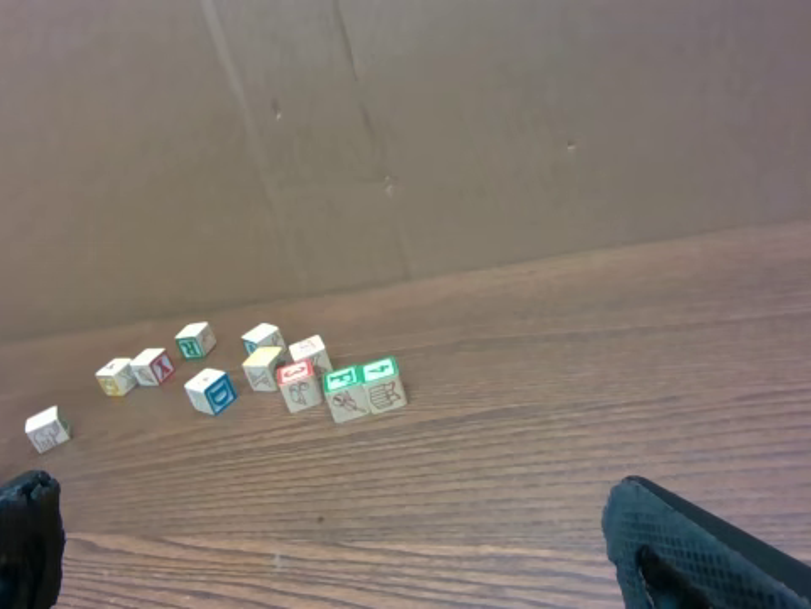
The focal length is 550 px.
Prompt: How far across, left or right, is the whitish cube @ (210, 389) from the jaws in cm? Leave out the unit. Positive means right.
Response: -12.8

Prompt: The pale cube @ (296, 378): nearer than 20 centimetres to the end effector's fingertips? Reply YES or NO.
Response: NO

Prompt: How far should I advance the hand so its fingertips are level with the whitish cube @ (210, 389) in cm? Leave out the unit.
Response: 35.2

